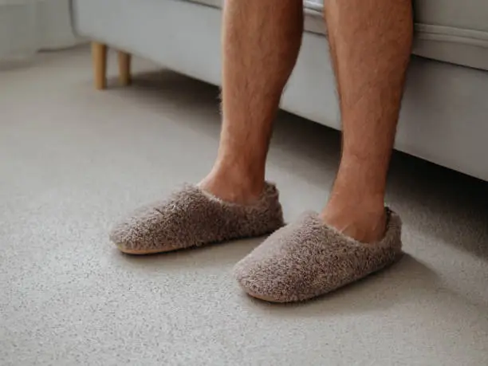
### Actual length of the fuzzy beige slipper at (196, 222), please. Roughly is fine. Answer in a sentence.
At its longest, the fuzzy beige slipper at (196, 222) measures roughly 1 foot.

### For the fuzzy beige slipper at (196, 222), is its width over 0.15 feet? (yes/no)
Yes

### Tell me which of the fuzzy beige slipper at (196, 222) and the wooden sofa leg at (100, 64) is more distant from the lens. Answer in a sentence.
Looking at the fuzzy beige slipper at (196, 222) and the wooden sofa leg at (100, 64), the one further back is the wooden sofa leg.

### Would the wooden sofa leg at (100, 64) go between two walls 0.2 feet apart? (yes/no)
Yes

